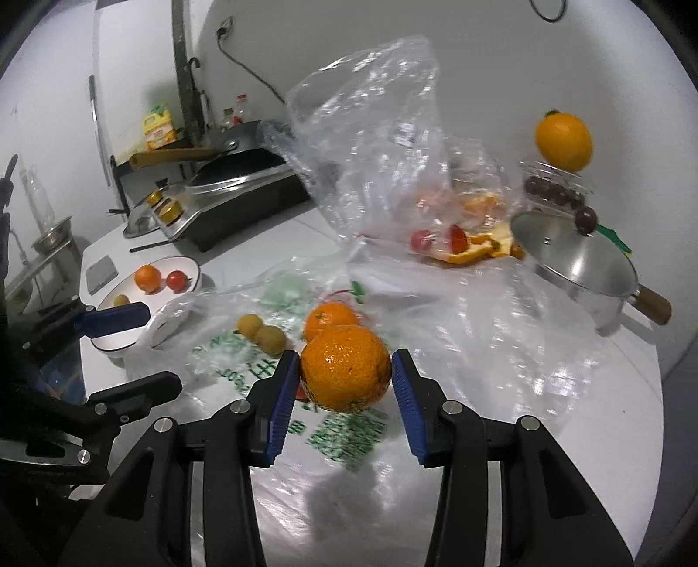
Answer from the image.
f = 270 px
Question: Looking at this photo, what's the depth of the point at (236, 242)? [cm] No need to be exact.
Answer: 41

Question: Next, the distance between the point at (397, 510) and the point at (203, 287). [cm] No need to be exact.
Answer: 33

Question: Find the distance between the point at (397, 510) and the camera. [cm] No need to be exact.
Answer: 12

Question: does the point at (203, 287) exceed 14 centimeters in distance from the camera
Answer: yes

